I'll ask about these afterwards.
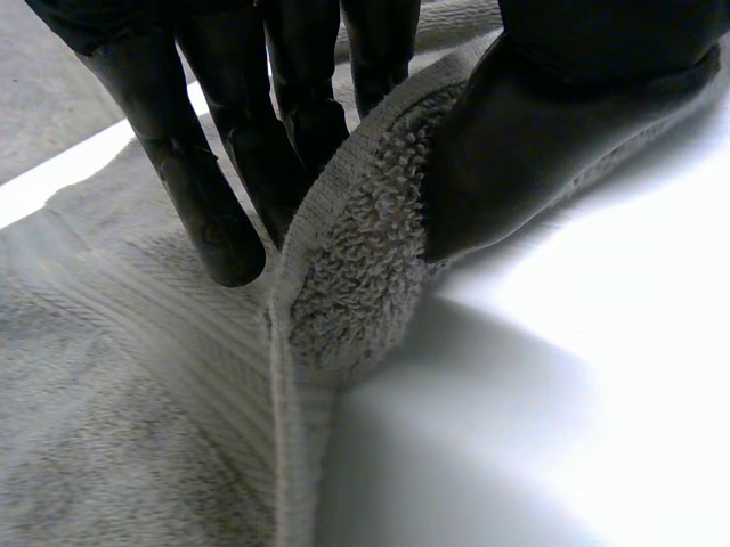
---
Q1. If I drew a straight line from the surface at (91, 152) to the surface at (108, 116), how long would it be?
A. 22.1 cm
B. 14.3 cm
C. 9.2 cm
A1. C

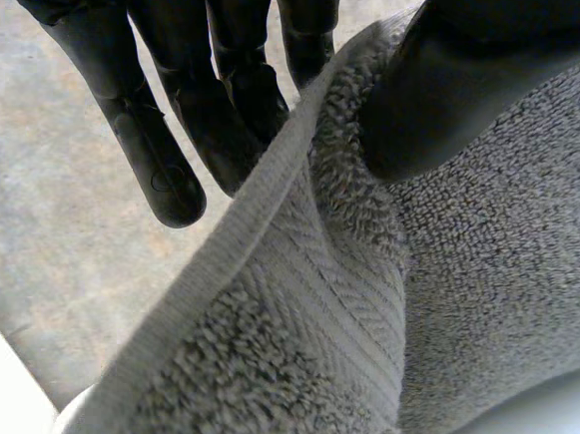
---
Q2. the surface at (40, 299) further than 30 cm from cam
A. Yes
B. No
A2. A

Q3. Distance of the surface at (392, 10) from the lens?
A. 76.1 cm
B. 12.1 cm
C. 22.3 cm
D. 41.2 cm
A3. A

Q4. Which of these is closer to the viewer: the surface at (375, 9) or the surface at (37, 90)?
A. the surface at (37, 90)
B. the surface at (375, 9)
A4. A

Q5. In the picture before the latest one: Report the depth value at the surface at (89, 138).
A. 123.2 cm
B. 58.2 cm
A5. B

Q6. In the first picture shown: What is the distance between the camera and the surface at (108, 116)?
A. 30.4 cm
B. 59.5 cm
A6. B

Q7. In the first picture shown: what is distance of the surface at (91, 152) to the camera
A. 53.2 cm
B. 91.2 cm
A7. A

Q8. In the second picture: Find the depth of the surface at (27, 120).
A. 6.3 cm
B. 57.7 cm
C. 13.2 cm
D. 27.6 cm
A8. B

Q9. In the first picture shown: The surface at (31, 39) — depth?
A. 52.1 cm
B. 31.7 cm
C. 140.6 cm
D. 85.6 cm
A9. A

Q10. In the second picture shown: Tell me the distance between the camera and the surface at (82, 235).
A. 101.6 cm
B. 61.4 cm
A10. B

